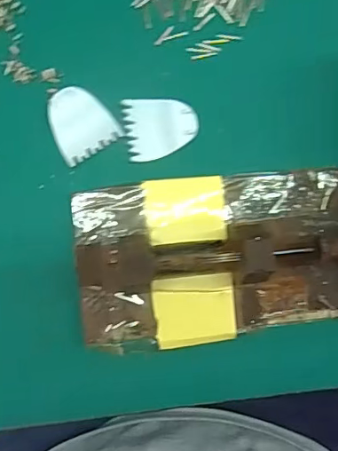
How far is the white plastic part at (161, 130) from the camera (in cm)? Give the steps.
Edge pixels: (124, 127), (199, 127)
Physical size: about 4.9 cm
Size in pixels = 199 - 124 = 75 px
Focal length: about 500 px
Depth = focal length * physical size / size in pixels = 500 * 4.9 / 75 = 32.7 cm
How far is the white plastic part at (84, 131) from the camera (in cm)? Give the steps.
Edge pixels: (59, 90), (98, 153)
Physical size: about 4.8 cm
Size in pixels = sqrt((98 - 59)^2 + (153 - 90)^2) = 74 px
Depth = focal length * physical size / size in pixels = 500 * 4.8 / 74 = 32.4 cm
